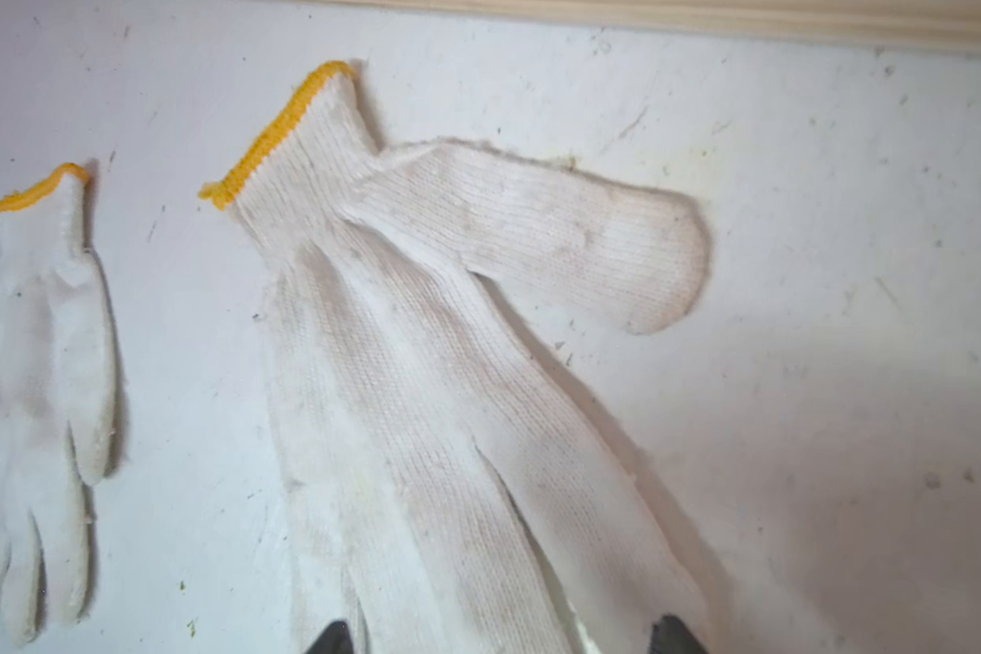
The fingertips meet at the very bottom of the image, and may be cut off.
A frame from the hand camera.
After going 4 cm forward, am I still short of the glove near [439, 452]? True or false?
true
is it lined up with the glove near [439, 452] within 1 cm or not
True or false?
false
